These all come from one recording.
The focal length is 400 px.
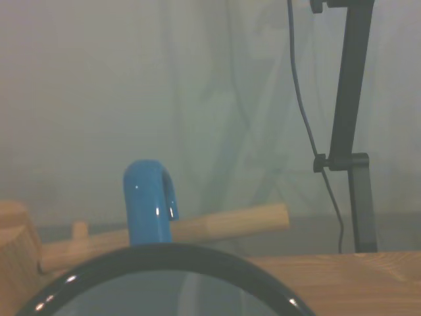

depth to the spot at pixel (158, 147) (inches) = 29.7
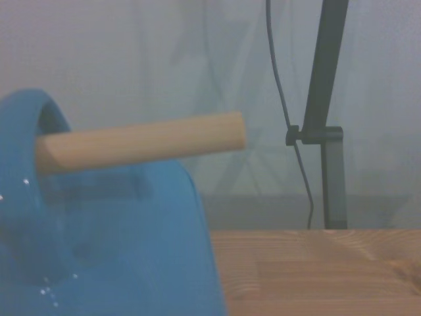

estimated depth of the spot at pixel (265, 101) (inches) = 27.9
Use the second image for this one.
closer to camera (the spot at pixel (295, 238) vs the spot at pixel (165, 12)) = spot at pixel (295, 238)
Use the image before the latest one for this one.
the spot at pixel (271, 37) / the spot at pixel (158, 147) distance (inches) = 11.1
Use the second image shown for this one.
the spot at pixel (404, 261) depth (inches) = 19.4
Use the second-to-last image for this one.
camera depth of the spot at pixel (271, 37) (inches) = 24.7
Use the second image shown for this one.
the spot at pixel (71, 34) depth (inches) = 23.9
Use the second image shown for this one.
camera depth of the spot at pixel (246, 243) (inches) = 19.6
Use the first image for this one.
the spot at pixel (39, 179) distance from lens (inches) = 31.2
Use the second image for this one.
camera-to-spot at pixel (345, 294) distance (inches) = 17.9
